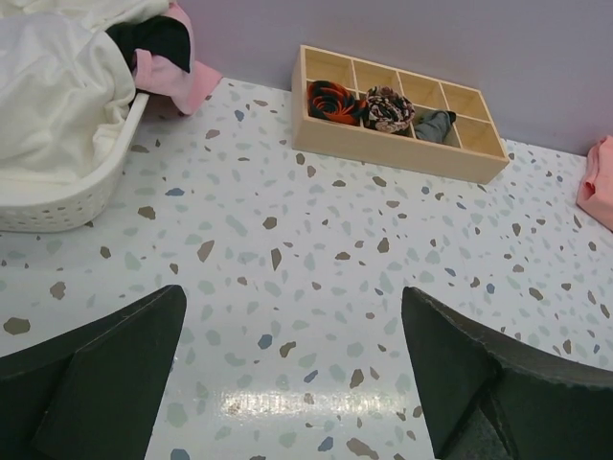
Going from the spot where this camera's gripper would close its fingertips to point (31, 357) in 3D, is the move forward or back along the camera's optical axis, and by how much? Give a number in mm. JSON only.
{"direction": "back", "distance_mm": 71}

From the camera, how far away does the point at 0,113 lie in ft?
0.925

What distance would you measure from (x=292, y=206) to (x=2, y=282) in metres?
0.285

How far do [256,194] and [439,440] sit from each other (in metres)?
0.367

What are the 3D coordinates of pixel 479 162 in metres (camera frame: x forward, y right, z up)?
(0.532, 0.238, 0.101)

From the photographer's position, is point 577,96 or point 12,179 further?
point 577,96

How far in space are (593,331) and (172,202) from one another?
0.547 metres

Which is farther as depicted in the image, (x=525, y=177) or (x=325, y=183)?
(x=525, y=177)

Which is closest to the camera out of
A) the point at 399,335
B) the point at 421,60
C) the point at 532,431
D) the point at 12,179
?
the point at 532,431

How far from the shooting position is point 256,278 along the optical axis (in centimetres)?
38.5

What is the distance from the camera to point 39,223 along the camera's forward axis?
0.316 metres

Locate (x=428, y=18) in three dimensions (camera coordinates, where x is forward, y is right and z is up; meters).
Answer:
(0.517, 0.162, 0.300)

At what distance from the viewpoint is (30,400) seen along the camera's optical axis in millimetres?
66

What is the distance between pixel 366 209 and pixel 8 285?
1.229 ft

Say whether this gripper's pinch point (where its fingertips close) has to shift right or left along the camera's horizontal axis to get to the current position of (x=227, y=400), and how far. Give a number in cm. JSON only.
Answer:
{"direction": "left", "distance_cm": 6.5}

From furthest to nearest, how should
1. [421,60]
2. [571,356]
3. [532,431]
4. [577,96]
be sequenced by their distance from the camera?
[577,96] → [421,60] → [571,356] → [532,431]

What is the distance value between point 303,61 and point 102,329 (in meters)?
0.499

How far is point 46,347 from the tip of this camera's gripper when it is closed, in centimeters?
8.3

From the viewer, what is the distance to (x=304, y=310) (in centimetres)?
38.2

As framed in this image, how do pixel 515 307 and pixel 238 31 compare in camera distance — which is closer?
pixel 515 307

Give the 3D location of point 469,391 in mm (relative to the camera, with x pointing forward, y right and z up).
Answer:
(86, 37, -37)

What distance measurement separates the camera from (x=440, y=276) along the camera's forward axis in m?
0.455

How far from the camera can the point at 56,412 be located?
7.3 cm

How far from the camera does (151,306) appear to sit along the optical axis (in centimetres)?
11.7

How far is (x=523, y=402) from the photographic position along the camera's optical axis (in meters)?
0.065

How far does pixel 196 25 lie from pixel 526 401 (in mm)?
581

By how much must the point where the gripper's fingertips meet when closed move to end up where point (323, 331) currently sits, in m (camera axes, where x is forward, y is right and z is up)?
(0.228, 0.019, -0.074)
